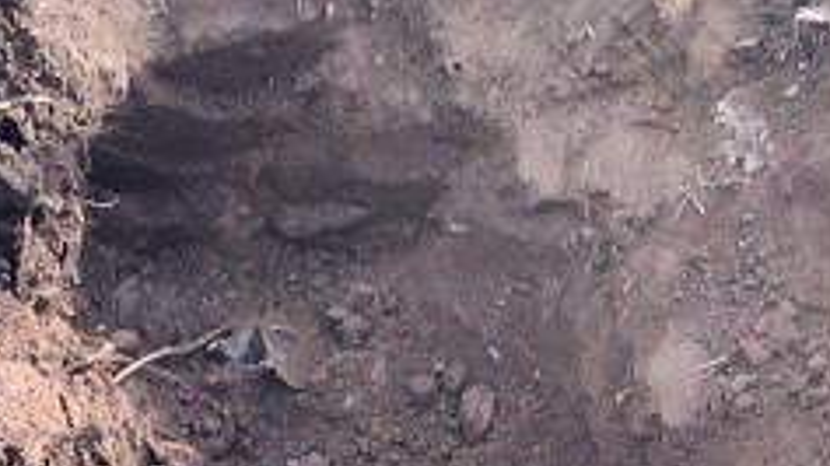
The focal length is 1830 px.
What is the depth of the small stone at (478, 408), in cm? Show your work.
Edge pixels: (479, 383), (472, 441)
Physical span ≈ 10.4 cm
Span in pixels = √((479 − 472)² + (441 − 383)²) = 58 px
Distance = focal length × physical span / span in pixels = 1830 × 10.4 / 58 = 328.1 cm
